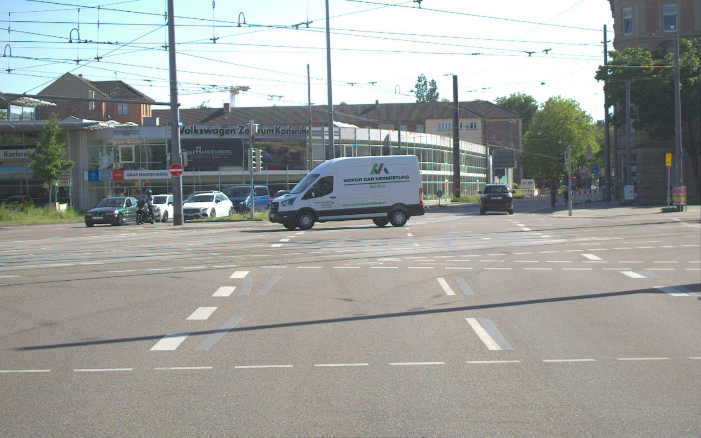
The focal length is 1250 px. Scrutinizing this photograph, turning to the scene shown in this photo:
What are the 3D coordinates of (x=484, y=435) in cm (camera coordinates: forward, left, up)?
(801, -87, -140)

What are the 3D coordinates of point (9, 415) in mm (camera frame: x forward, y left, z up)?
(8711, 2358, -1390)

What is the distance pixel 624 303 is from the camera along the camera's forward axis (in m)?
17.2

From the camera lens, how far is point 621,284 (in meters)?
19.8

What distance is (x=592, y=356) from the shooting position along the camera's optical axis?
11898mm

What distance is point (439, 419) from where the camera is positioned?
336 inches

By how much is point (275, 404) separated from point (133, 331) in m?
5.13

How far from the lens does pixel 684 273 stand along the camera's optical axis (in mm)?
22026

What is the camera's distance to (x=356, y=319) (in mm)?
15254

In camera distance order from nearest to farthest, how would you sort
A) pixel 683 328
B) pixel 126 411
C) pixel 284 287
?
pixel 126 411, pixel 683 328, pixel 284 287

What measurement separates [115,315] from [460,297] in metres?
5.12

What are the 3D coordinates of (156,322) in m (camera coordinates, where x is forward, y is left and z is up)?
(14.90, 2.29, -1.27)

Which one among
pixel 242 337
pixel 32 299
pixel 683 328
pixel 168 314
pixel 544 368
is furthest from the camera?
pixel 32 299

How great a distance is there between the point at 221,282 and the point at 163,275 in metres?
1.69

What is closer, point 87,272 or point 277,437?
point 277,437

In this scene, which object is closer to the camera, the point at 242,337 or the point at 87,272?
the point at 242,337

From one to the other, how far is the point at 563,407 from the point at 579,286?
10.5 m

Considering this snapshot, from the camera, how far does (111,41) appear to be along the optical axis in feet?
122

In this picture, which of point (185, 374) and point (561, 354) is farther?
point (561, 354)

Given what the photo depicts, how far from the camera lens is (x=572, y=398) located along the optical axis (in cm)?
942

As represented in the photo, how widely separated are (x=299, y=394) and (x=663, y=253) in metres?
18.7

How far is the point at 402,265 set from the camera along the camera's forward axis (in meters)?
23.7

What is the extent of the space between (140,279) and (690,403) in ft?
42.9
